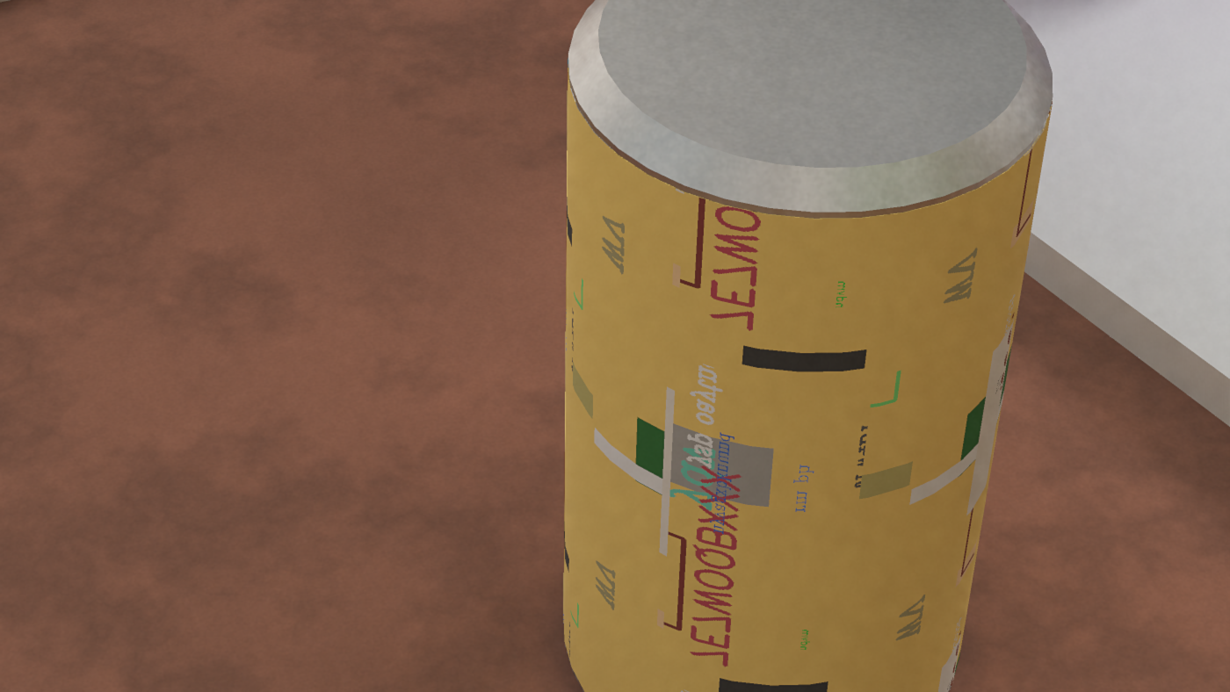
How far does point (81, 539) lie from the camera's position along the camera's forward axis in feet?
1.391

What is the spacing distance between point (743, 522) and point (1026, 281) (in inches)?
6.20

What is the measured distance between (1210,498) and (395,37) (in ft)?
0.696

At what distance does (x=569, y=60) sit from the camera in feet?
1.083

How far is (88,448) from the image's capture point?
1.448ft

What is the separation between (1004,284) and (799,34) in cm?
4.4

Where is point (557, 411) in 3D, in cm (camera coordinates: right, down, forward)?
(-1.1, 1.2, 45.1)

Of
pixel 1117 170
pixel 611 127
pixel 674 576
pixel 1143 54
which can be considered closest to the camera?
pixel 611 127

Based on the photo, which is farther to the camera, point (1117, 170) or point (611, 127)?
point (1117, 170)

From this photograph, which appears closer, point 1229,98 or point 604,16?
point 604,16

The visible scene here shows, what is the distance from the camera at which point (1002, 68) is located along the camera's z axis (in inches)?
12.75

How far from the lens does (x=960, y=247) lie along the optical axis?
317mm

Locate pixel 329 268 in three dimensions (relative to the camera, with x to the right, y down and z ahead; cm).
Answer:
(-5.7, -1.5, 48.2)

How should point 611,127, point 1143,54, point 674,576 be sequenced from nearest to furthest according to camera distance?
point 611,127
point 674,576
point 1143,54

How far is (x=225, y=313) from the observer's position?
47.0 centimetres

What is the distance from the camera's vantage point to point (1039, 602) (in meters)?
0.417

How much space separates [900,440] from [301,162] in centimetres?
20.8

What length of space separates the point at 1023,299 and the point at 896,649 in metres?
0.129

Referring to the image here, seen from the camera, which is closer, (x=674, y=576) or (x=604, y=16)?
(x=604, y=16)

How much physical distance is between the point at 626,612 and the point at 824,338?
69mm

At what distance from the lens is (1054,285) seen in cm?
47.9

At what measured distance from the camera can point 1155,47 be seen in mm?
528

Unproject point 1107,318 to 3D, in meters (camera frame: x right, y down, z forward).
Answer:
(0.095, -0.005, 0.469)
